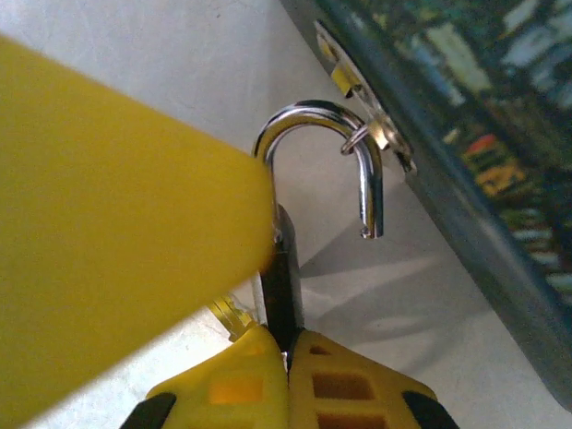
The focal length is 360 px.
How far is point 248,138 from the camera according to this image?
12.6cm

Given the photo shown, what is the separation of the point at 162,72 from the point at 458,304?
0.429 feet

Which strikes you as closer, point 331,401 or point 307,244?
point 331,401

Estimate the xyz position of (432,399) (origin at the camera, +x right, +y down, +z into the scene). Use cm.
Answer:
(2.5, 3.1, 6.1)

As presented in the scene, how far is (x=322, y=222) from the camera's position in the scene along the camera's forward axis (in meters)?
0.116

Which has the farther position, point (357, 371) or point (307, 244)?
point (307, 244)

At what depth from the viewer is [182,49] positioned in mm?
137

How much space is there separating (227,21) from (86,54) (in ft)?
0.219

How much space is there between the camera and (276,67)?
12.4cm

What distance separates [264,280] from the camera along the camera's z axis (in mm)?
86

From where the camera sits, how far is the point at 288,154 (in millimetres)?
121

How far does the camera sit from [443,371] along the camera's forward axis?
102 millimetres

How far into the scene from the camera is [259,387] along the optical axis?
0.228 feet

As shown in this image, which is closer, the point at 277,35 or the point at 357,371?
the point at 357,371

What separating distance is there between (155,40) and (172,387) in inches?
5.08

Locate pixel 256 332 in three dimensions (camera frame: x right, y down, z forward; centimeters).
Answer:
(-0.7, 2.9, 8.8)

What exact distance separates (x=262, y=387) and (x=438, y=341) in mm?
60

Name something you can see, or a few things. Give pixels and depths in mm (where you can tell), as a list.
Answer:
- painted tin (471, 114)
- padlock (281, 272): 85 mm
